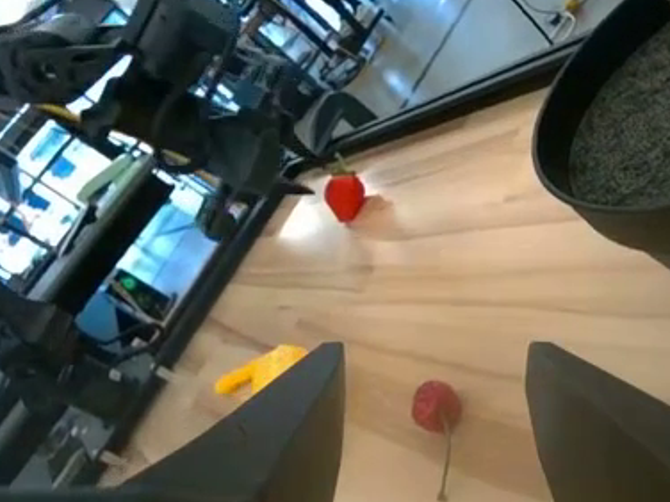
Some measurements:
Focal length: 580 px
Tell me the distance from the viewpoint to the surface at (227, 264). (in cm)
about 76.3 cm
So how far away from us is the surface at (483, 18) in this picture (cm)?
about 312.7 cm
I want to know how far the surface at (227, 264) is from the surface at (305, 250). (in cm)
about 19.2 cm
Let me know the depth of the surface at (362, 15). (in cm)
about 453.9 cm
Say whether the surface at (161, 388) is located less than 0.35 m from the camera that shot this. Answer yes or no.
no
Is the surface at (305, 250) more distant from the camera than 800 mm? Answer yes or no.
no
